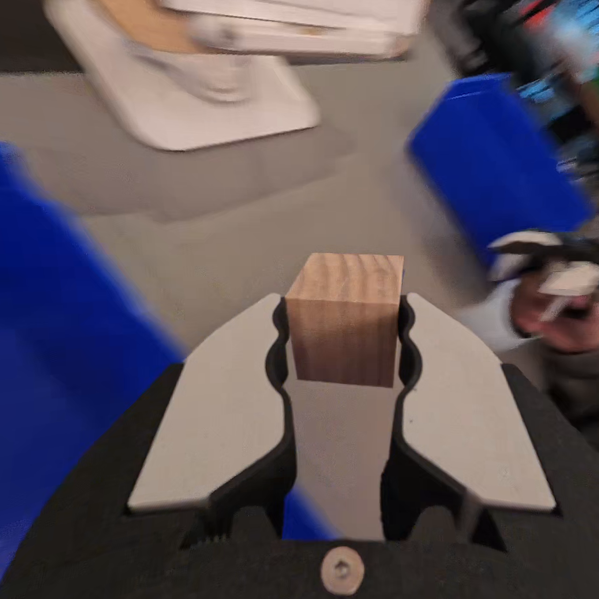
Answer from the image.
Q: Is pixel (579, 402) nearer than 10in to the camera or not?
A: No.
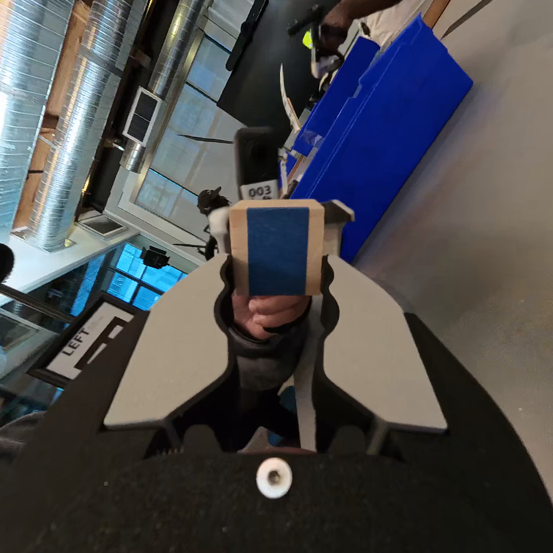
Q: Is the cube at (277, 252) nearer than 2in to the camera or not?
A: No.
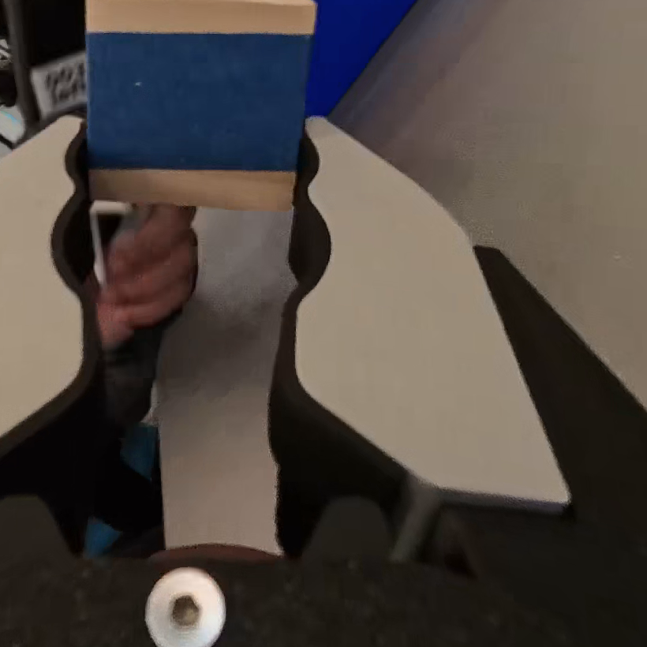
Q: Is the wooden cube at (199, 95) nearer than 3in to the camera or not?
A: No.
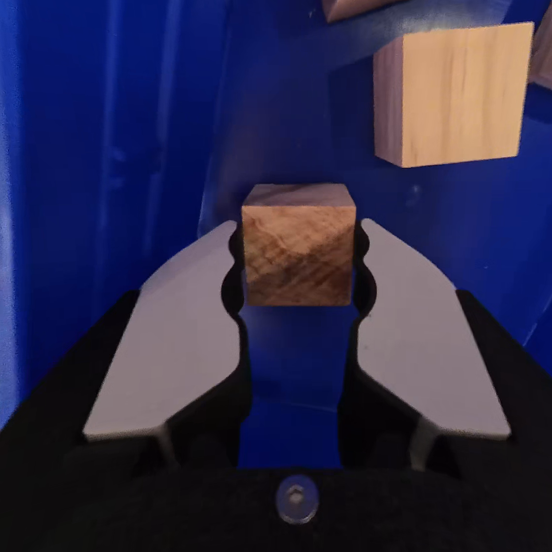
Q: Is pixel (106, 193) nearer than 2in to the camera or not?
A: No.
